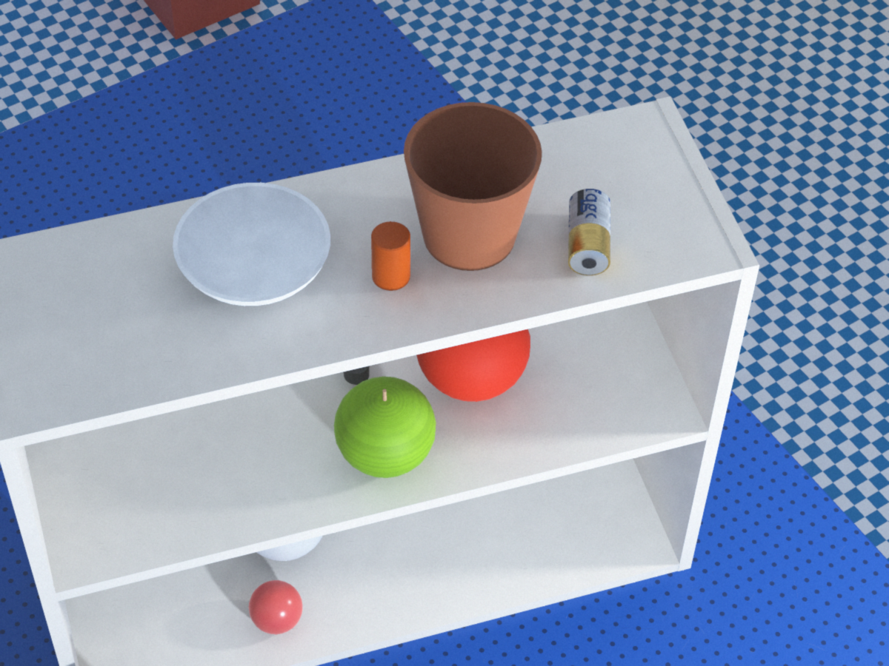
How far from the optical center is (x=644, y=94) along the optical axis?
2.792 metres

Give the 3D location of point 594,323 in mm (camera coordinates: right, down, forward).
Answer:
(109, -7, 1405)

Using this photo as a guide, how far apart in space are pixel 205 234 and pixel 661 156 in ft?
0.989

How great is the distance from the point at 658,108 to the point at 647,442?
23.1 centimetres

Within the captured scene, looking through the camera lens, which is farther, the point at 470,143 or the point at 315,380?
the point at 315,380

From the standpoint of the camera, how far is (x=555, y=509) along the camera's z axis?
1.517 metres

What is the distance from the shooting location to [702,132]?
2747 mm

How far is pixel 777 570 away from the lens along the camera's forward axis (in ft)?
4.914

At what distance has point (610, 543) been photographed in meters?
1.498

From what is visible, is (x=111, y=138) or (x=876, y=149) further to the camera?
(x=876, y=149)

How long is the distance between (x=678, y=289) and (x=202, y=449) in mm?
353

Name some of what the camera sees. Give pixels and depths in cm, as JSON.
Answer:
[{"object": "battery", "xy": [589, 231], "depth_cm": 119.1}, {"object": "cylinder", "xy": [390, 255], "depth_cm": 116.6}]

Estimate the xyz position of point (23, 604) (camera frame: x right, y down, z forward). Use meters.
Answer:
(-0.318, 0.206, 1.468)

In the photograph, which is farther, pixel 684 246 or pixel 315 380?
pixel 315 380

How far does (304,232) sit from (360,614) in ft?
1.218

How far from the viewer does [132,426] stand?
134.3cm

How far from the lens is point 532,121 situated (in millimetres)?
2755

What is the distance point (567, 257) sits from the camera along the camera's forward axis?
121.2cm
